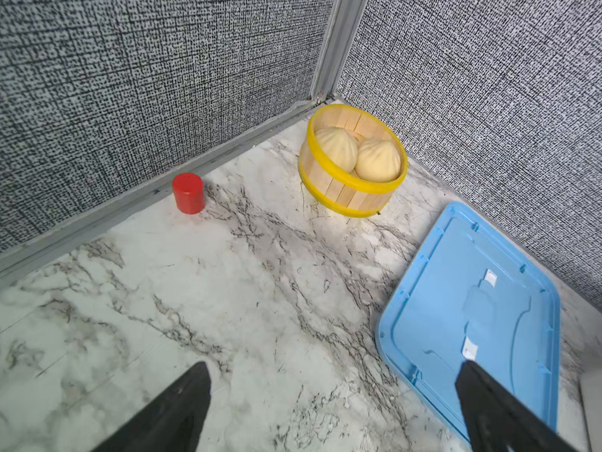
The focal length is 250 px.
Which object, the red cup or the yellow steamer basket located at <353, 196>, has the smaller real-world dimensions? red cup
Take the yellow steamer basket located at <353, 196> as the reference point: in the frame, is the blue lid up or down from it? down
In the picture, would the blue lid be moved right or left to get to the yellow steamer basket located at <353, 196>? left
